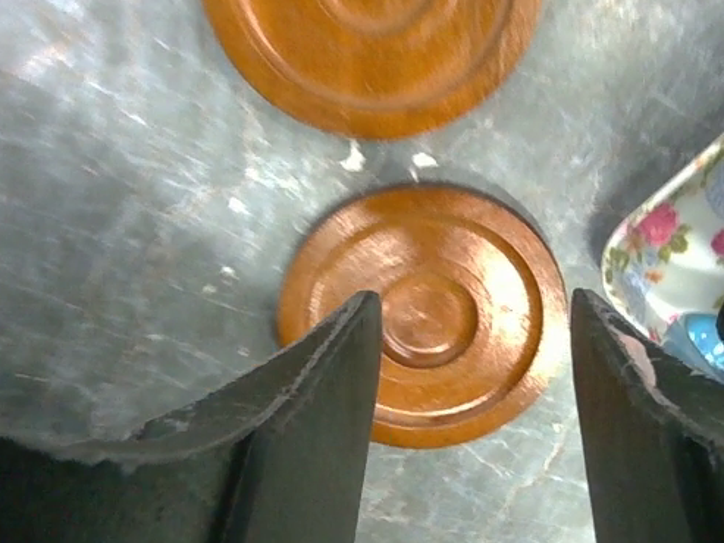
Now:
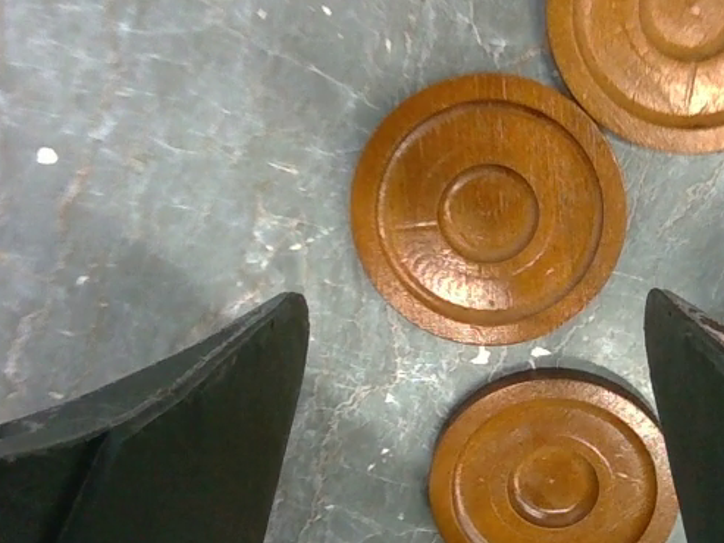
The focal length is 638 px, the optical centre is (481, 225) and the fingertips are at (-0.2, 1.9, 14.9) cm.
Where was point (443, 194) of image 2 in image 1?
out of view
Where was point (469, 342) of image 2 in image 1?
[338, 136]
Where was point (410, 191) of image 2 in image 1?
out of view
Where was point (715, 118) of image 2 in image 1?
out of view
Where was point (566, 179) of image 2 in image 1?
out of view
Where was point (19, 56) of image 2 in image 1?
out of view
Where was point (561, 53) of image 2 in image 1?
out of view
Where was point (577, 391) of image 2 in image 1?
[463, 209]
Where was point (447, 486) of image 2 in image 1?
[300, 315]
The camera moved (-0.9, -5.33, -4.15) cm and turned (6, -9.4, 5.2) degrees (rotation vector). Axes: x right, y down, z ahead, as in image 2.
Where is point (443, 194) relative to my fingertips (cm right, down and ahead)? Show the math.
Same point in image 1: out of view, so can't triangulate
Depth ≈ 25.2 cm
Right of the camera = (x - centre x) × depth / focal length = (443 - 481) × 25.2 / 638 = -1.5 cm
Down from the camera = (y - centre y) × depth / focal length = (194 - 225) × 25.2 / 638 = -1.2 cm
Offset = (right, down, depth) - fingertips = (-1.5, -1.2, 25.2) - (-0.2, 1.9, 14.9) = (-1.3, -3.1, 10.3) cm
If I closed now, would that point be between the fingertips? no
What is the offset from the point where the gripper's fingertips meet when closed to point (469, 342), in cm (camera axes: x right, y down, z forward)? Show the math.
Same point in image 1: (338, 136)
Lens distortion: small
Corrected for the turn = (338, 136) rotated by (-6, 9.4, -5.2) degrees = (441, 213)
Disparity in y = 213 - 342 = -129 px
Pixels from centre = 213 - 225 = -12 px
Depth = (focal length × move down - pixels from centre × move ahead) / disparity = (638 × (-5.33) - (-12) × (-4.15)) / (-129) = (-3400.54 - 49.8) / (-129) = -3450.34 / (-129) = 26.7 cm
Right of the camera = (x - centre x) × depth / focal length = (469 - 481) × 26.7 / 638 = -0.5 cm
Down from the camera = (y - centre y) × depth / focal length = (342 - 225) × 26.7 / 638 = 4.9 cm
Offset = (right, down, depth) - fingertips = (-0.5, 4.9, 26.7) - (-0.2, 1.9, 14.9) = (-0.3, 3.0, 11.8) cm
If I closed now, would that point be between the fingertips? no
